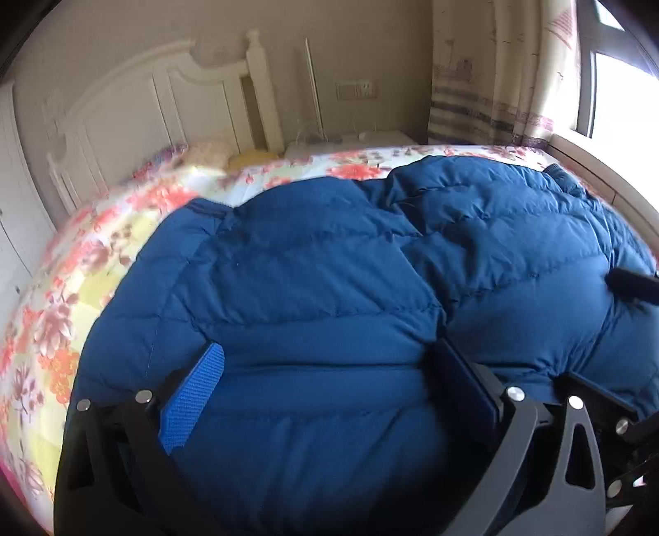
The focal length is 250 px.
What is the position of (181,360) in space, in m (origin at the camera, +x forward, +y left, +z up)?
(0.104, 0.072, -0.043)

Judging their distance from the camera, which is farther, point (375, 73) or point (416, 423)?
point (375, 73)

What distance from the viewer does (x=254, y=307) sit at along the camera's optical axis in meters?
0.118

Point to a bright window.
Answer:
(618,74)

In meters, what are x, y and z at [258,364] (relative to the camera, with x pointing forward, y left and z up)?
(0.105, 0.032, -0.041)

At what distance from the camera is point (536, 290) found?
9.9 centimetres

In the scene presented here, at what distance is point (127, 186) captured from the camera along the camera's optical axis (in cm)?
36.1

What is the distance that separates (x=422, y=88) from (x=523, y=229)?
1.131 m

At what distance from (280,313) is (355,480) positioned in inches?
3.13

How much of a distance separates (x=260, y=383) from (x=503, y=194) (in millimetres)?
193

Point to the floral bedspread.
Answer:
[82, 264]

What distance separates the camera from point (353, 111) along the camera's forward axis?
3.111ft

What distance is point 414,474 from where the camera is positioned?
0.216ft

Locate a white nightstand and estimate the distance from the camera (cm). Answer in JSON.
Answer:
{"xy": [350, 139], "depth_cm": 91.9}

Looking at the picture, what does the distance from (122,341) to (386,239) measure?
6.55 inches

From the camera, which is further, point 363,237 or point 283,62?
point 283,62

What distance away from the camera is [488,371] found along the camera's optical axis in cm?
7.7

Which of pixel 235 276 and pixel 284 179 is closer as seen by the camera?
pixel 235 276

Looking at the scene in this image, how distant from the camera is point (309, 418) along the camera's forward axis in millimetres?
88

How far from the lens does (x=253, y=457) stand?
0.075 meters
